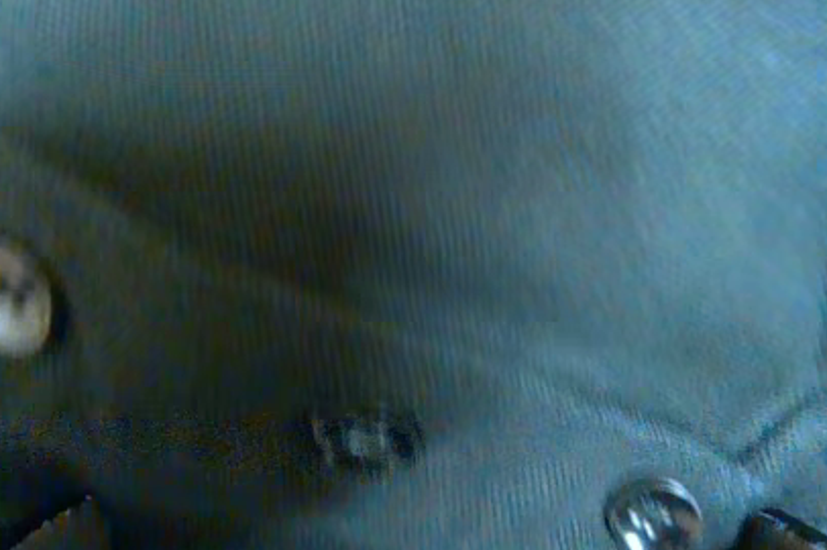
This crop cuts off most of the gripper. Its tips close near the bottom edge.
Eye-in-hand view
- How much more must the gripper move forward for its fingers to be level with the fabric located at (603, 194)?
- 20 millimeters.
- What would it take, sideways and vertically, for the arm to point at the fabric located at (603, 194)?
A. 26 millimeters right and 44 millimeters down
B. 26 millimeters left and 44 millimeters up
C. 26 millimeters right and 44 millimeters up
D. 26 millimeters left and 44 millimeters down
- C.
